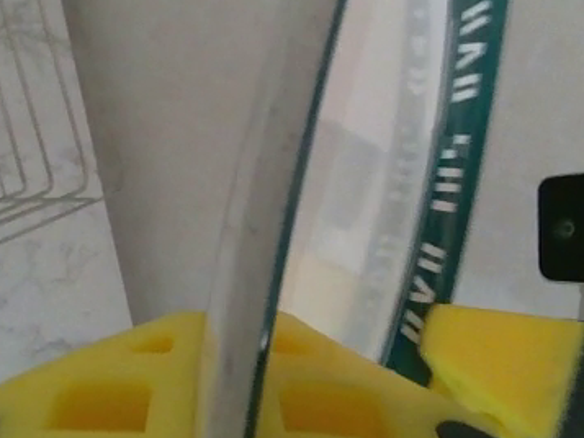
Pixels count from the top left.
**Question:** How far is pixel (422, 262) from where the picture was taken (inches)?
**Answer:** approx. 7.8 in

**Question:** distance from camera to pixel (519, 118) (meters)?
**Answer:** approx. 0.596 m

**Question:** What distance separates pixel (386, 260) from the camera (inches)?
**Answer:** approx. 7.7 in

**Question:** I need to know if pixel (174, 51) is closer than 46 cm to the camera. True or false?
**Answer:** false

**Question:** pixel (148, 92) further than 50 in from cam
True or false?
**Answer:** false

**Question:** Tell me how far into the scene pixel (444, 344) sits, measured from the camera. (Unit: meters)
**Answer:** approx. 0.186 m

